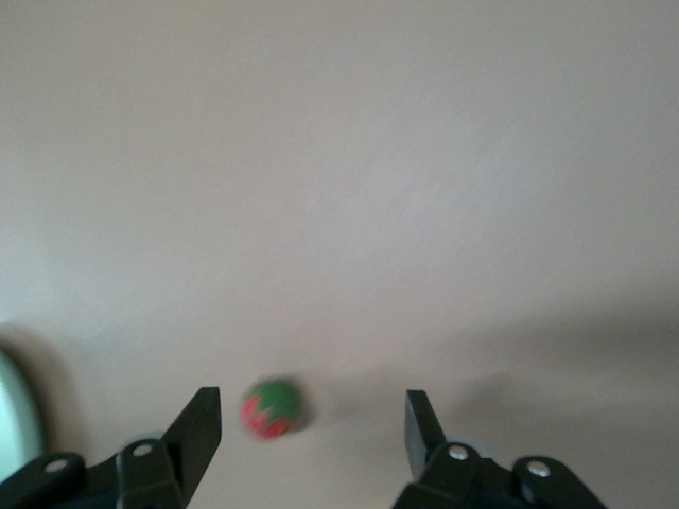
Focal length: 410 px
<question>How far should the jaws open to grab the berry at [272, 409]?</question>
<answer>approximately 0.036 metres</answer>
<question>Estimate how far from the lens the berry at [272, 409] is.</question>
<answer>approximately 0.225 metres</answer>
